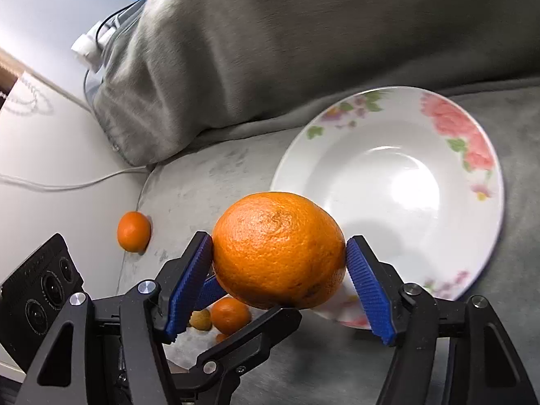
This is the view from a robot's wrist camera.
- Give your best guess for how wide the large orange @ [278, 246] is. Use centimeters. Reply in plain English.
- It's about 6.0 centimeters across.
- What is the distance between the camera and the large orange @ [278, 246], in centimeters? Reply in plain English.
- 9.7 centimeters, roughly.
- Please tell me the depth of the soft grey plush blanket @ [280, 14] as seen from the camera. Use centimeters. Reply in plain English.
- The camera is 15.6 centimeters from the soft grey plush blanket @ [280, 14].
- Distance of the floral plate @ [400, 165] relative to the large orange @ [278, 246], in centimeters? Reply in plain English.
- Looks like 13.0 centimeters.
